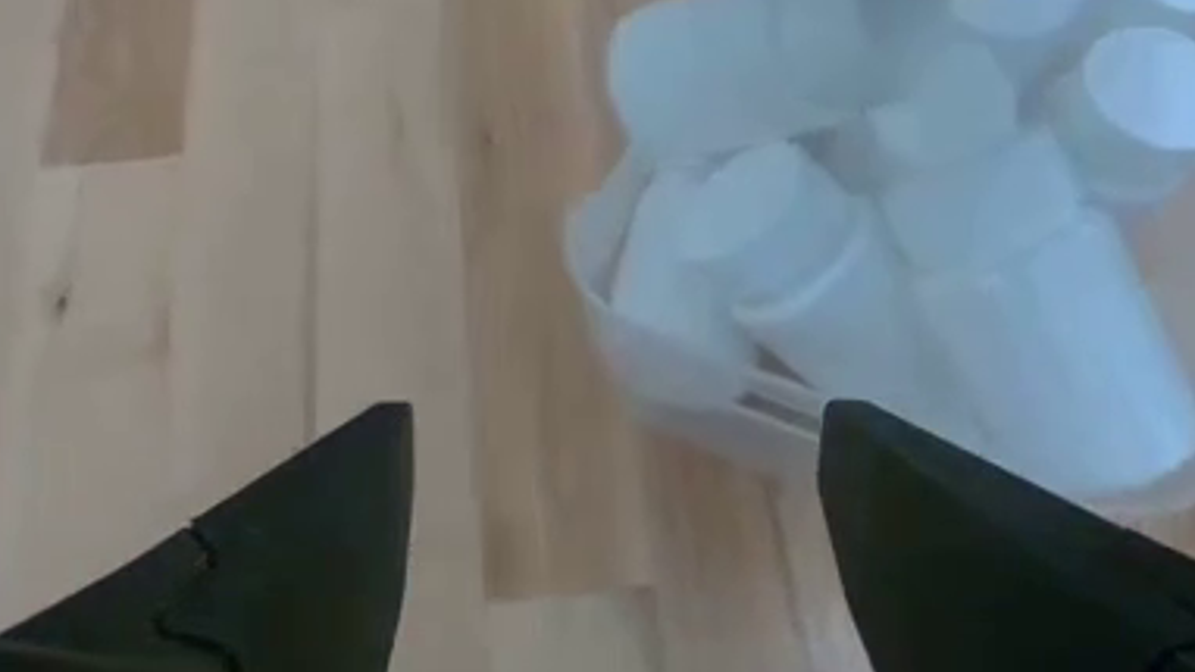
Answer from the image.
Operator: If things can only be pushed rightward in the camera's view, which of the bottle at [1030, 289] or the white cap at [774, 217] should be pushed to widen the gap between them?
Robot: the bottle
Operator: To stack the bottle at [1030, 289] on top of the white cap at [774, 217], which way across the picture must the bottle at [1030, 289] be moved, left or right?
Robot: left
